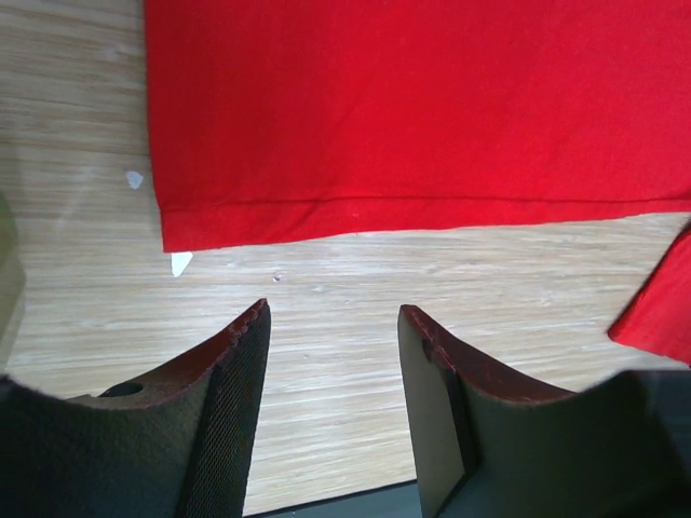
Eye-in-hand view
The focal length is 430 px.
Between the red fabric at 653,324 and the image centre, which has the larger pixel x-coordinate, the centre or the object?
the object
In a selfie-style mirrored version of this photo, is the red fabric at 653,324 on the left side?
yes
